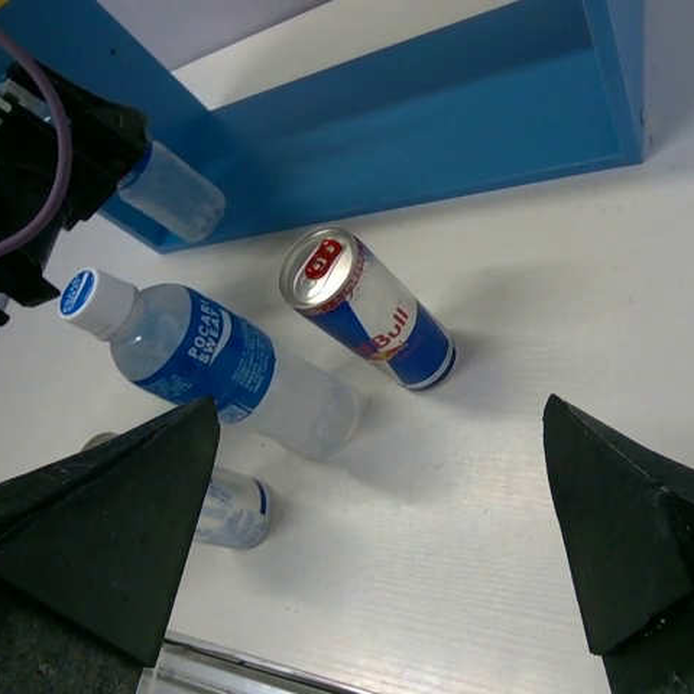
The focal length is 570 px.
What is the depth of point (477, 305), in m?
0.41
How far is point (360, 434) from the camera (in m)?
0.41
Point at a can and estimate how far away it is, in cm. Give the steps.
Position in the image: (220, 506)
Edges: (228, 547), (246, 475)
Apparent span = √((246 - 228)² + (547 - 475)²) = 74 px
Actual span ≈ 5.0 cm
Distance from the camera = focal length · actual span / apparent span = 570 · 5.0 / 74 = 38.5 cm
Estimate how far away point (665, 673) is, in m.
0.08
